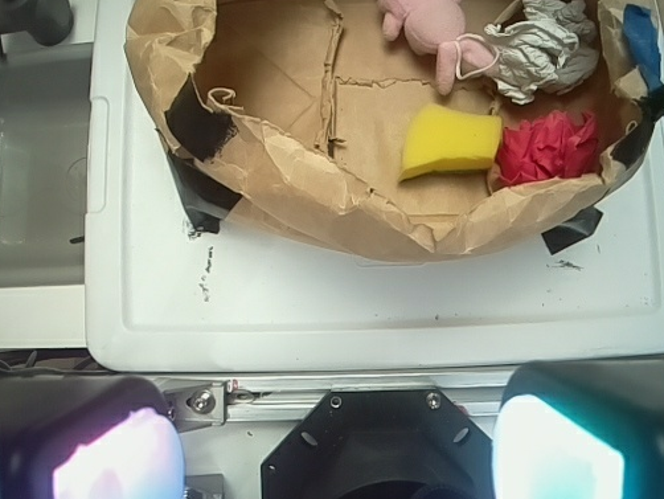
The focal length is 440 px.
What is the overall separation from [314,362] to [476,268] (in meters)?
0.121

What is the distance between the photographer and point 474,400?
0.275m

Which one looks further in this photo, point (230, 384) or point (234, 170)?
point (230, 384)

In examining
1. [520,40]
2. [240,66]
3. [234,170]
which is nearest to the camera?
[234,170]

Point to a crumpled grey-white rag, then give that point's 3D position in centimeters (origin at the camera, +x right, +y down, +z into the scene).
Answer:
[544,48], at (12.1, -11.4, 24.2)

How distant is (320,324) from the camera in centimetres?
27.9

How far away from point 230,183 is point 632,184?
26.8cm

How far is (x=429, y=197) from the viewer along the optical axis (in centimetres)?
28.3

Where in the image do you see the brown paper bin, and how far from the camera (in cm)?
(185,45), 19.8 cm

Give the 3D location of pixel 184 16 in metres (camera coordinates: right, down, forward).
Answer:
(-0.070, -0.112, 0.202)

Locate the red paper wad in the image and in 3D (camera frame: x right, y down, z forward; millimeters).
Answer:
(546, 148), at (124, -58, 249)

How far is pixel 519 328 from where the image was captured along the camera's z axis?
0.910ft

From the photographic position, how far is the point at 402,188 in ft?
0.933

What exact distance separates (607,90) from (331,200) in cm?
21.3

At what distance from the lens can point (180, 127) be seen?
178 mm

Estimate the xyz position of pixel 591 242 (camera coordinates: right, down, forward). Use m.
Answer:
(0.171, -0.004, 0.284)

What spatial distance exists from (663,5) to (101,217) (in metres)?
0.415

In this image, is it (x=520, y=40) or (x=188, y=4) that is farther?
(x=520, y=40)

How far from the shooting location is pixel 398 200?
11.15 inches

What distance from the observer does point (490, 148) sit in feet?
0.820
